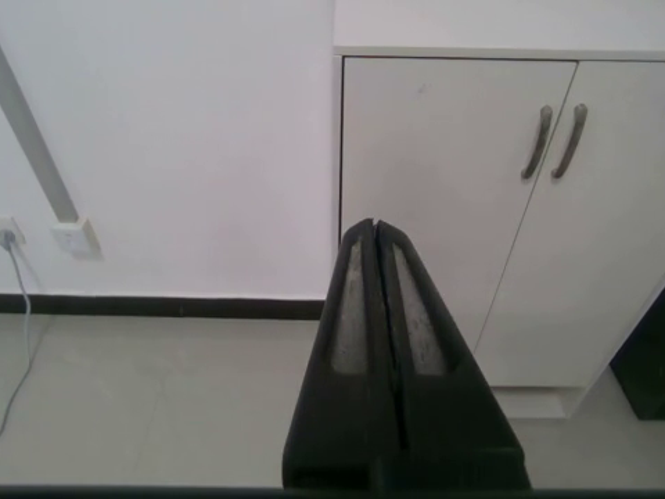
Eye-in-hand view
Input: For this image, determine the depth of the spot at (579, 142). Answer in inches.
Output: 19.4 in
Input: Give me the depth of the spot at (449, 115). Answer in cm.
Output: 46.6 cm
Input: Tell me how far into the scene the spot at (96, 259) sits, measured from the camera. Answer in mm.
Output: 983 mm
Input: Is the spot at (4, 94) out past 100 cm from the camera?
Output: no
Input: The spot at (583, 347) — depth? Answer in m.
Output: 0.744 m
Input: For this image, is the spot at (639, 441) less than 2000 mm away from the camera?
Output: yes
